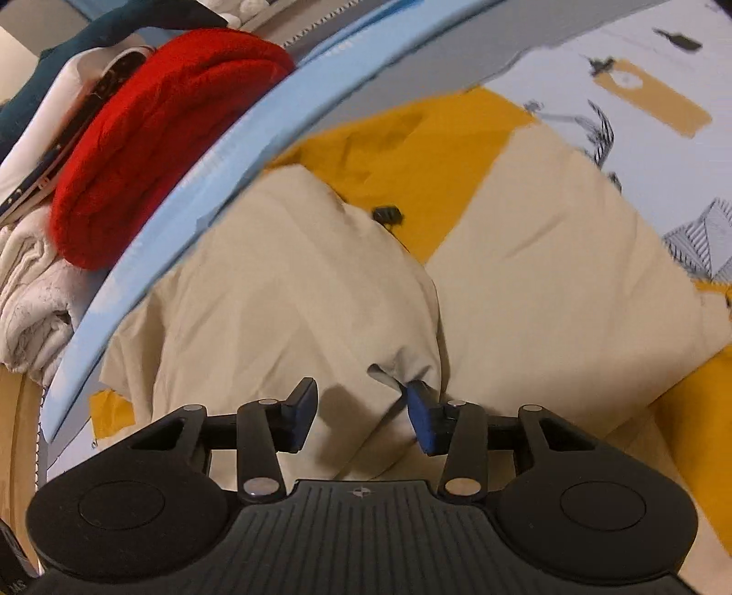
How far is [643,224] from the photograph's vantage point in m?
0.128

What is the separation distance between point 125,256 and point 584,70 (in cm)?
74.2

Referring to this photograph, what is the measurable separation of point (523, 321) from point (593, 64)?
0.968 ft

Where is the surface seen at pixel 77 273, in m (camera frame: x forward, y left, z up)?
(0.562, 0.632, 0.076)

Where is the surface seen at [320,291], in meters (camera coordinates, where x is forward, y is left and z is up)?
(0.181, 0.023, 0.009)

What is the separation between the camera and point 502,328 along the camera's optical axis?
0.531 feet

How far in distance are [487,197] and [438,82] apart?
22.7cm

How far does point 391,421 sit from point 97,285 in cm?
76.8

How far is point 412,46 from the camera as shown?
392mm

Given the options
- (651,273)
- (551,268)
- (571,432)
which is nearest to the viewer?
(571,432)

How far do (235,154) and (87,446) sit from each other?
1.856ft

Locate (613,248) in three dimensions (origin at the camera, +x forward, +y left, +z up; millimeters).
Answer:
(135, -123, 29)

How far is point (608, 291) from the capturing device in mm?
132

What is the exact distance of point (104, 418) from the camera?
1.125ft

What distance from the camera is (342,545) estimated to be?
4.4cm

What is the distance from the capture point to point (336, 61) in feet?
1.467

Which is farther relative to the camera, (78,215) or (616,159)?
(78,215)

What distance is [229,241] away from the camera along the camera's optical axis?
10.51 inches

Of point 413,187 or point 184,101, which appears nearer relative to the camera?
point 413,187

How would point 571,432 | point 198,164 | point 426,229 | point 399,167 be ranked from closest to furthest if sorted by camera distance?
point 571,432 → point 426,229 → point 399,167 → point 198,164

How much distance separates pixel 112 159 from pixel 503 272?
613 mm

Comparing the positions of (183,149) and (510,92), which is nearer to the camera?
(510,92)

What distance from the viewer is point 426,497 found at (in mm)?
55
